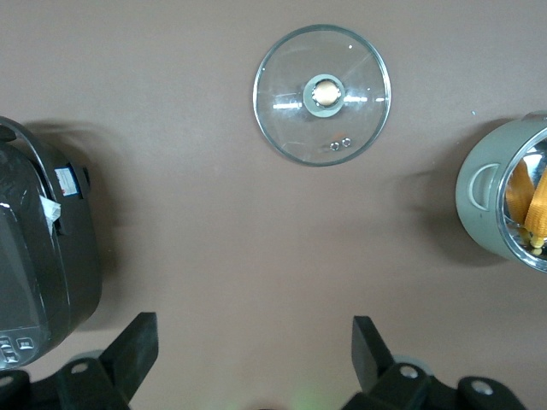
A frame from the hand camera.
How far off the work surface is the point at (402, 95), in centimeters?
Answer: 0.0
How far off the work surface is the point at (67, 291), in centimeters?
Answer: 14.8
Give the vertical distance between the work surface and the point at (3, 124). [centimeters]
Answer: 13.2
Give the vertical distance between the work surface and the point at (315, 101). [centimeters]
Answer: 3.5
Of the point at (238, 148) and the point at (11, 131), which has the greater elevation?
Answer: point at (11, 131)
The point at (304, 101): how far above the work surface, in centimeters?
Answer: 2.8
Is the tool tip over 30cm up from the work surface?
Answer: Yes
